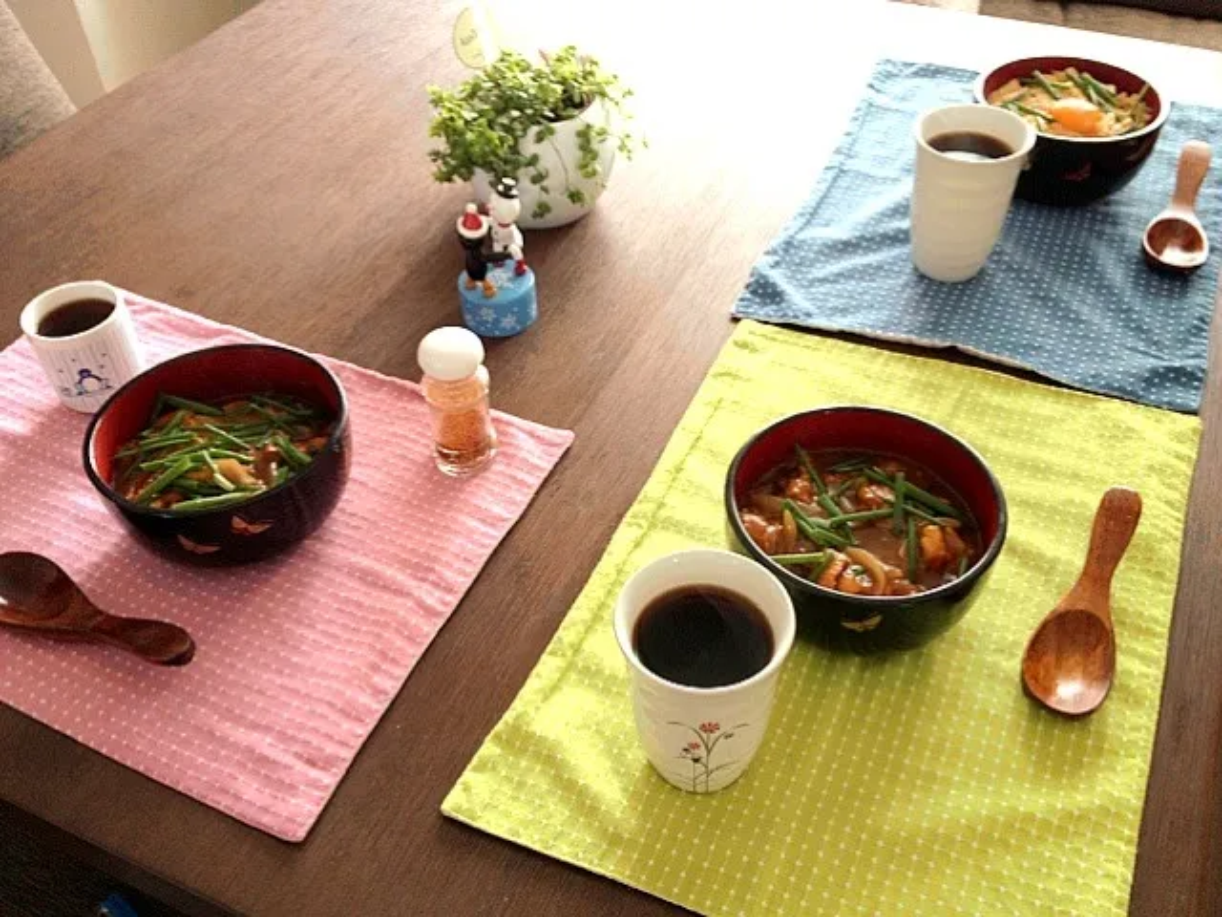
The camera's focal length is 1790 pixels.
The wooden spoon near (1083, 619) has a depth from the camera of 95.6 centimeters.
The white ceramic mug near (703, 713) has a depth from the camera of 84.3 centimeters.
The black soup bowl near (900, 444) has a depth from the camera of 99.4 centimeters.
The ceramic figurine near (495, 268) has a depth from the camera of 115.9 centimeters.
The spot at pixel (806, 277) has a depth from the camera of 121.7 centimeters.
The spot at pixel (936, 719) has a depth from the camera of 92.7 centimeters.
